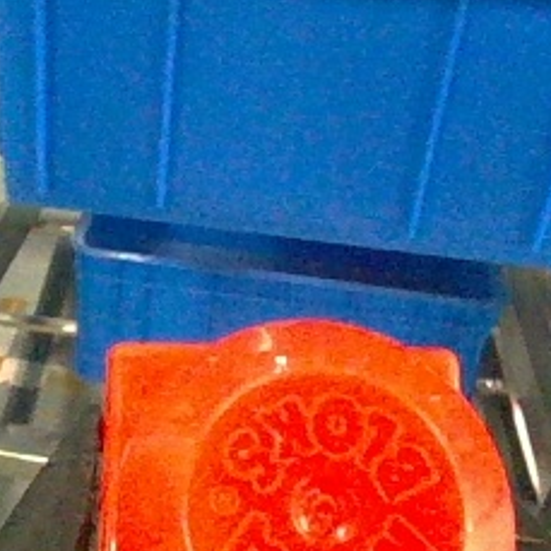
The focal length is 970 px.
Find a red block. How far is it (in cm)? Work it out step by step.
Location: (301, 535)
Endpoints: (99, 524), (513, 538)
Span in the image = sqrt((513 - 99)^2 + (538 - 524)^2) = 414 px
Actual span ≈ 3.0 cm
Distance from the camera = focal length * actual span / span in the image = 970 * 3.0 / 414 = 7.0 cm
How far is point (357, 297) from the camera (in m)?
0.925
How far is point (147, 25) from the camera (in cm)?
47.6
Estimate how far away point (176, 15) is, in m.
0.469
